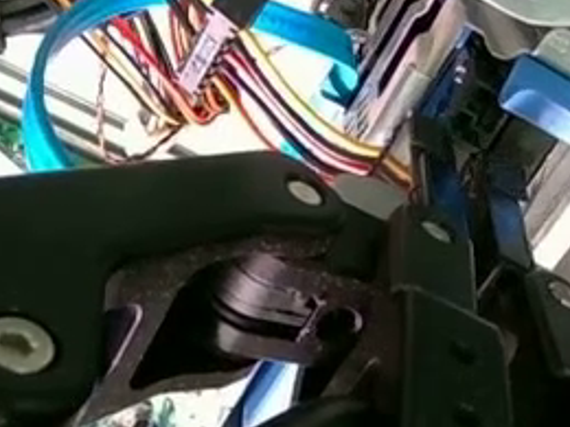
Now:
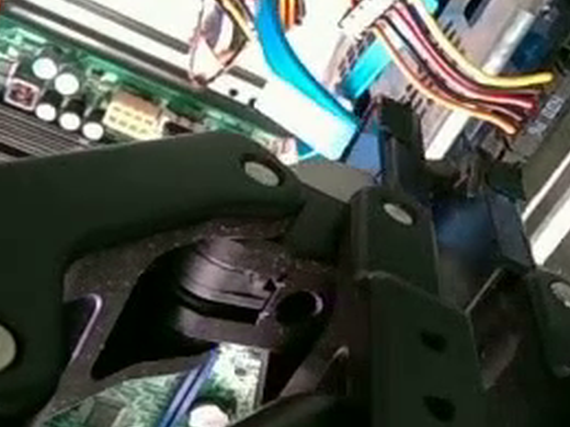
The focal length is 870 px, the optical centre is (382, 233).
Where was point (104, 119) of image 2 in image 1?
hidden
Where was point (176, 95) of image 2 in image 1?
hidden
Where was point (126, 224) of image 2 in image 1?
on the gripper
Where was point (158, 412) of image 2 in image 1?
out of view
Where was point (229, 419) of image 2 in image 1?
out of view
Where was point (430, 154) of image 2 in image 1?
hidden
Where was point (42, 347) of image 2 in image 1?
on the gripper
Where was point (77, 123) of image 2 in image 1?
out of view
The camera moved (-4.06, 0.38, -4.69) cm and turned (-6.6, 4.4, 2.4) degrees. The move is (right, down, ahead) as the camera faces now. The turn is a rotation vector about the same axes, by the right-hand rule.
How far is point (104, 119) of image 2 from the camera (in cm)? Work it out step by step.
In image 1: hidden, so can't triangulate
Estimated depth ≈ 33.8 cm
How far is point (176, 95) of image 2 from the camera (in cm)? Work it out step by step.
In image 1: hidden, so can't triangulate
Estimated depth ≈ 35.0 cm
